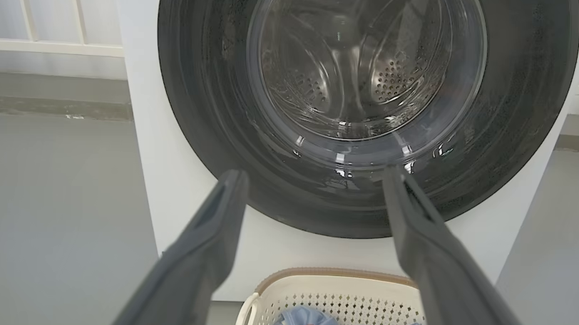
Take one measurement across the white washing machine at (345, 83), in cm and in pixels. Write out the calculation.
Real size ≈ 51.1 cm
Edges: (130, 83), (571, 83)
Size in the image = 571 - 130 = 441 px
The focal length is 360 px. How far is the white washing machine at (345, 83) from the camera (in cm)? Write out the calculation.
Distance from the camera = focal length · real size / size in the image = 360 · 51.1 / 441 = 41.7 cm
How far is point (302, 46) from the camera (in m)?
0.449
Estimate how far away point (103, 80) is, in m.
1.333
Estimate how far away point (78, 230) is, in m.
0.748
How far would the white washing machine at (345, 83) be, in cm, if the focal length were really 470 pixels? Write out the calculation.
Distance from the camera = focal length · real size / size in the image = 470 · 51.1 / 441 = 54.5 cm
